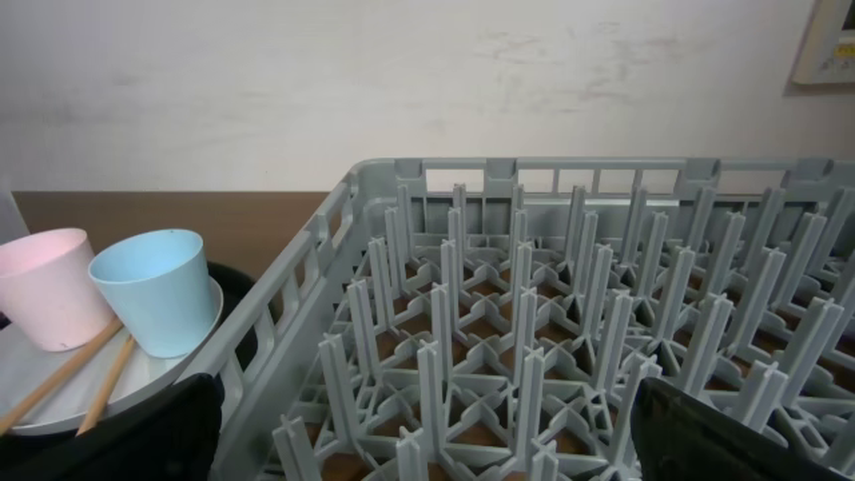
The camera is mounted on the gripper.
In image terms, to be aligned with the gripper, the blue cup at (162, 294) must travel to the right.
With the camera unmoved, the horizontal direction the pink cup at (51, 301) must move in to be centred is right.
